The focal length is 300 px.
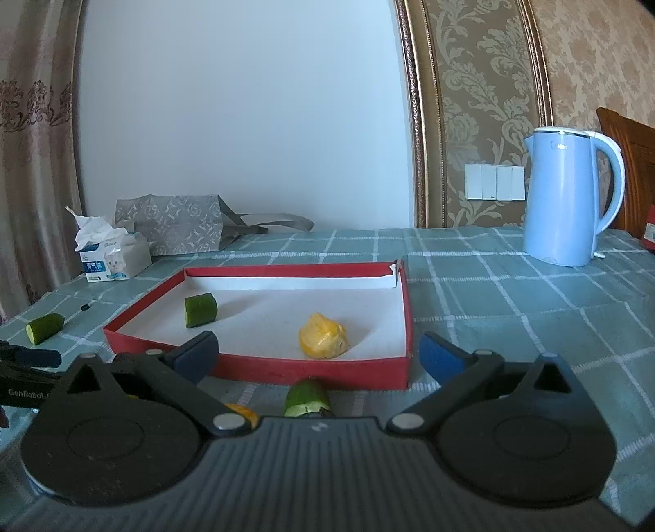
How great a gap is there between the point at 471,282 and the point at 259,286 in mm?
296

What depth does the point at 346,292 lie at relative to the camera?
1.271 ft

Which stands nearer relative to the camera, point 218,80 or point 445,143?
point 445,143

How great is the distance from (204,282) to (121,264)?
0.707 feet

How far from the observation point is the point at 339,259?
0.521 meters

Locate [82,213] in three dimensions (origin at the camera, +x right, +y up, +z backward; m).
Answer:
(-1.016, 0.199, -1.017)

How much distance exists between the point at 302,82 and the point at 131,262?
64.1 cm

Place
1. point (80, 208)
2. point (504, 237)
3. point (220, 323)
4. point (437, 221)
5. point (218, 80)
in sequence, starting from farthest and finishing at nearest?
point (80, 208) → point (218, 80) → point (437, 221) → point (504, 237) → point (220, 323)

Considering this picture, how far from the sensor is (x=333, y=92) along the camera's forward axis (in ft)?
2.459

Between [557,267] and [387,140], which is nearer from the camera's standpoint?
[557,267]

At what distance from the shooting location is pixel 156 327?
1.102 feet

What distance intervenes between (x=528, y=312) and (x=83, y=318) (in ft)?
2.032

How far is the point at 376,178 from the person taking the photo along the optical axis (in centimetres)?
80.8

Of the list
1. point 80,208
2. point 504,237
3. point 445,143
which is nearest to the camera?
point 504,237

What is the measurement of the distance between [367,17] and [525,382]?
93.5 cm

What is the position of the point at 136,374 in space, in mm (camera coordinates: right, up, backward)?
(-53, -34, -74)

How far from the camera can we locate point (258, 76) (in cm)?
76.3

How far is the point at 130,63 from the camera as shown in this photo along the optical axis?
79.3 centimetres

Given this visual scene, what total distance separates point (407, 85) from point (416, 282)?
1.683 ft

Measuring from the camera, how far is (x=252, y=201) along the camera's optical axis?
2.913 feet

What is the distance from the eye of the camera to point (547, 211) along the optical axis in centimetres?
40.8

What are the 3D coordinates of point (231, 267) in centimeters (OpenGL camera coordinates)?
(-12.5, -1.1, -42.9)

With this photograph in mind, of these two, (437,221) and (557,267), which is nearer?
(557,267)
